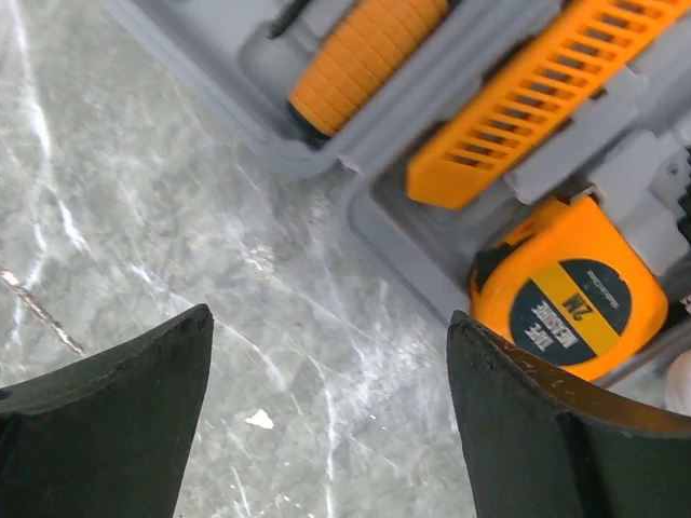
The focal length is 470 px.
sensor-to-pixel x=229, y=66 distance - 15.2cm
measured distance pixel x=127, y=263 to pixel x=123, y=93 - 6.8cm
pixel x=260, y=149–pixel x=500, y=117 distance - 7.4cm
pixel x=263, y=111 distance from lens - 15.1cm
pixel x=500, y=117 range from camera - 13.8cm
